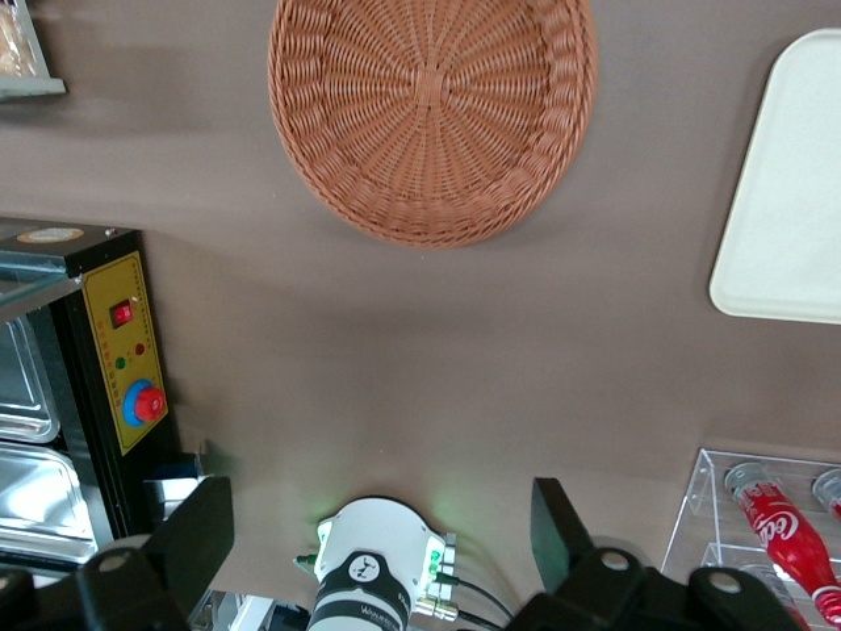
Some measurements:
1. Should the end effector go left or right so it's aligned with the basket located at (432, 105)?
right
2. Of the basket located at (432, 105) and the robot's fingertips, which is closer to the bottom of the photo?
the robot's fingertips
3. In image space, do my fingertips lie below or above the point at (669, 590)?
above
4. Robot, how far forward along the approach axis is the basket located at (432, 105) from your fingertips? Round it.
approximately 15 inches
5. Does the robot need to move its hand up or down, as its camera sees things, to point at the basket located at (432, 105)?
up
